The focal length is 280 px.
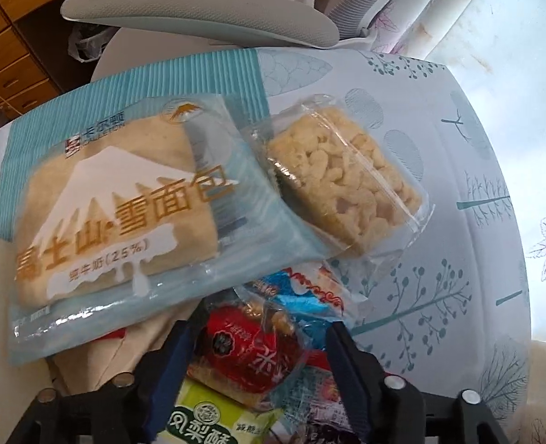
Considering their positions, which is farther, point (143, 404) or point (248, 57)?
point (248, 57)

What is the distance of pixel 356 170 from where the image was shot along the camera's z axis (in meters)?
0.128

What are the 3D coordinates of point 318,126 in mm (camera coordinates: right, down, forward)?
(23, -48, 132)

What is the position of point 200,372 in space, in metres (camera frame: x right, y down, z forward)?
(-0.031, 0.064, 0.103)

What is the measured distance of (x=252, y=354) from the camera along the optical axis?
102 mm

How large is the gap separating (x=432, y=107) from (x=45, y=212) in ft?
0.869

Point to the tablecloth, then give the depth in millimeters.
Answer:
[438,313], 143 millimeters

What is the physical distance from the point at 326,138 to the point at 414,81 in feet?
0.455

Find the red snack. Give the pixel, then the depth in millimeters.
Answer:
(248, 357), 102 millimeters

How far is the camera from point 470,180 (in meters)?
0.173

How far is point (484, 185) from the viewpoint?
174 mm

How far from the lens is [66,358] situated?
0.097 metres

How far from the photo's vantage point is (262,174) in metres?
0.119

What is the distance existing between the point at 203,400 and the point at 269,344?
0.144 feet

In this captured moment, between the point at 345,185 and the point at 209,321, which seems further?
the point at 345,185

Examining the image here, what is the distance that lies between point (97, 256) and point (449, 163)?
222 millimetres

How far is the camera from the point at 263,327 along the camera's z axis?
10.7 cm

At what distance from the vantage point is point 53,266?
3.23 inches

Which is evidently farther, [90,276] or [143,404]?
[90,276]
